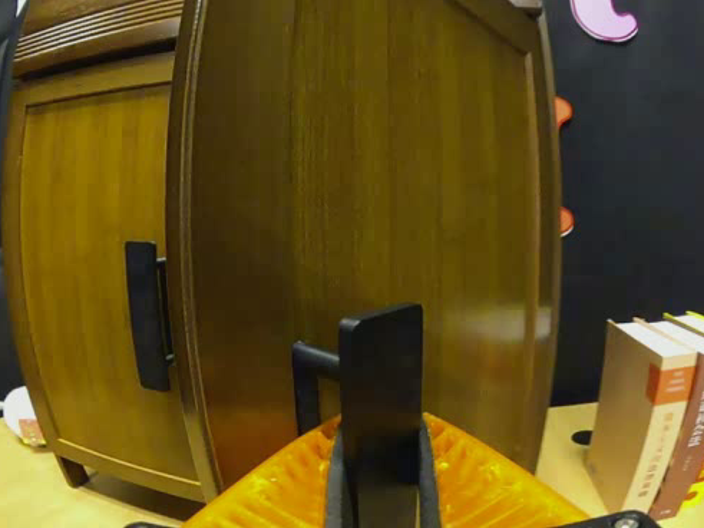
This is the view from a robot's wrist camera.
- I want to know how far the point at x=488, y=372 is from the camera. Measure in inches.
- Approximately 12in.
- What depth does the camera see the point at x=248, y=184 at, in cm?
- Looks like 15cm.
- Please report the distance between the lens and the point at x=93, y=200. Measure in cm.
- Its depth is about 42cm.
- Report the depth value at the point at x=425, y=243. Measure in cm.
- I'd estimate 23cm.
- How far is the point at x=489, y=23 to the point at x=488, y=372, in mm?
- Estimated: 278mm.
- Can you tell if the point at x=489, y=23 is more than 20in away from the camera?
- no
